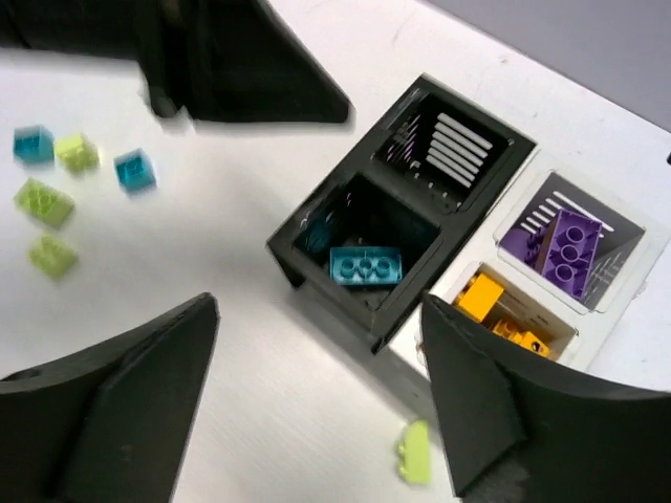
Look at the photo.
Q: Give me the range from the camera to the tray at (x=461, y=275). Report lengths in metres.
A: 0.276 m
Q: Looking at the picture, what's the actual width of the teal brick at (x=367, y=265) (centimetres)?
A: 3.6 cm
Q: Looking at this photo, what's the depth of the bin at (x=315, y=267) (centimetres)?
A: 28.2 cm
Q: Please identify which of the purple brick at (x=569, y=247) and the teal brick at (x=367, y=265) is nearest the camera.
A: the purple brick
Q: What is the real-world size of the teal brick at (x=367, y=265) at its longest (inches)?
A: 2.6 in
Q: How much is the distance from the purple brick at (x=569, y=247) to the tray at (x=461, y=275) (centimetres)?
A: 9.4 cm
